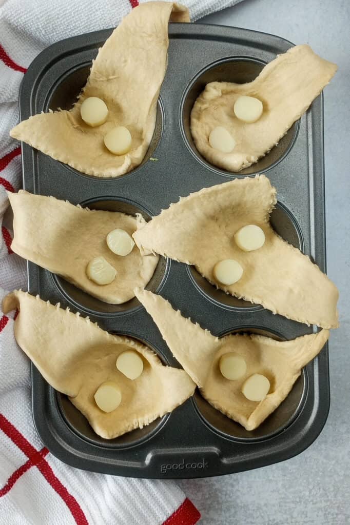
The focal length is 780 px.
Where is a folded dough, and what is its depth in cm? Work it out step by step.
Position in the image: (260, 266)
Edge pixels: (171, 205), (336, 310)
Span in pixels = sqrt((336 - 171)^2 + (310 - 205)^2) = 196 px
Real span ≈ 11.8 cm
Depth = focal length * real span / span in pixels = 780 * 11.8 / 196 = 47.0 cm
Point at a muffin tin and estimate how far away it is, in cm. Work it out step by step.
Position in the image: (171, 279)
Edge pixels: (171, 26), (193, 474)
Span in pixels = sqrt((193 - 171)^2 + (474 - 26)^2) = 449 px
Real span ≈ 27.1 cm
Depth = focal length * real span / span in pixels = 780 * 27.1 / 449 = 47.1 cm
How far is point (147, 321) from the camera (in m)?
0.467
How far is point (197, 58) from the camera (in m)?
0.470
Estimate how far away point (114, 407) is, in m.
0.473
